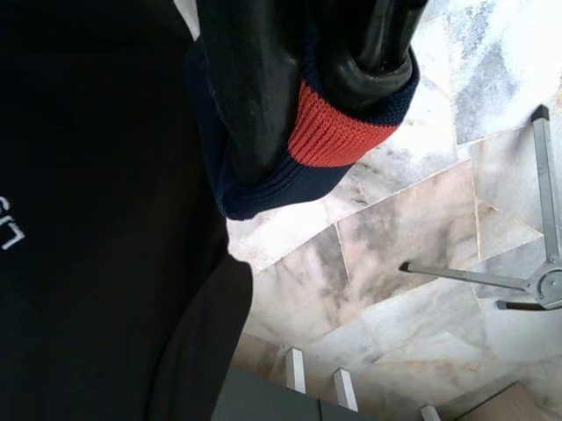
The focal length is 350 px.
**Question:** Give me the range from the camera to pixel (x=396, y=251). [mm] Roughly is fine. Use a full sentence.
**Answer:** From the lens, pixel (x=396, y=251) is about 918 mm away.

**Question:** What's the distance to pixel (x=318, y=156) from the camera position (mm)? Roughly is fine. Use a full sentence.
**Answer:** The range from the camera to pixel (x=318, y=156) is 67 mm.

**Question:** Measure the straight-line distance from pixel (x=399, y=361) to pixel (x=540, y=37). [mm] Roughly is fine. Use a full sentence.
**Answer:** distance from pixel (x=399, y=361) to pixel (x=540, y=37) is roughly 948 mm

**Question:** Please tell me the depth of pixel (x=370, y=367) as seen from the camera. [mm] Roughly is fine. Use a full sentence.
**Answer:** Along the camera's viewing axis, pixel (x=370, y=367) is 1153 mm out.

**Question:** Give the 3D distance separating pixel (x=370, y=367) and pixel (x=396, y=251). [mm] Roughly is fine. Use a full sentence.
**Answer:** Going straight from pixel (x=370, y=367) to pixel (x=396, y=251) covers 471 mm.

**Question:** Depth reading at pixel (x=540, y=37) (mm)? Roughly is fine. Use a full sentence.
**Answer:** The range from the camera to pixel (x=540, y=37) is 667 mm.

